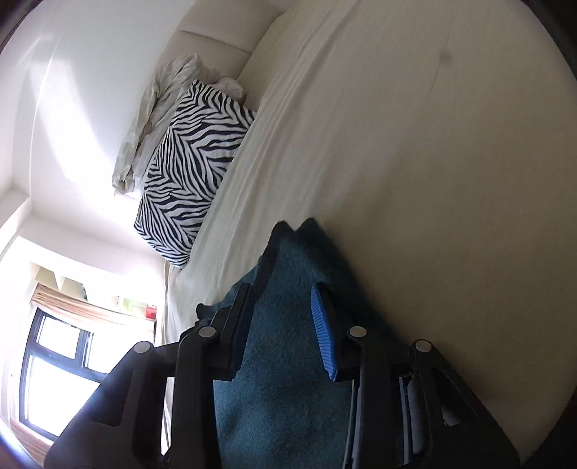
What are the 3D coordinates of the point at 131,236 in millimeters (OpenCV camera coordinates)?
(-1561, 31, 1936)

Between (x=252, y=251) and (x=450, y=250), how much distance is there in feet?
0.642

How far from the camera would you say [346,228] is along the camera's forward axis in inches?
5.19

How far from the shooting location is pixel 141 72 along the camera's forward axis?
1.052 meters

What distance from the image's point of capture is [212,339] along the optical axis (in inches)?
2.95

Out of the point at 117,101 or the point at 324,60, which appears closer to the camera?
the point at 324,60

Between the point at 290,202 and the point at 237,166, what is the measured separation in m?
0.266

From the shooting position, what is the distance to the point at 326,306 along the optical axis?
96 millimetres

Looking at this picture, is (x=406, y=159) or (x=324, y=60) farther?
(x=324, y=60)

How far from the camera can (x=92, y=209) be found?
162.7 centimetres

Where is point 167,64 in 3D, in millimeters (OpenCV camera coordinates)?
(-396, -578, 528)

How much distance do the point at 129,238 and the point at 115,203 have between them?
1.458ft

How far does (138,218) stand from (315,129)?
0.751 m

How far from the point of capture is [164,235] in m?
0.672

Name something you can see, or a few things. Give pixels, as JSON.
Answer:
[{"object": "window", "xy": [54, 360]}, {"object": "sweater", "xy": [288, 360]}]

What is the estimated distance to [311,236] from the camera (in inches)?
5.95

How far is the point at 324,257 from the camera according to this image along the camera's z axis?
0.137 metres

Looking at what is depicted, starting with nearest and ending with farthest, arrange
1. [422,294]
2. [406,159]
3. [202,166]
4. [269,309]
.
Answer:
[422,294] < [406,159] < [269,309] < [202,166]
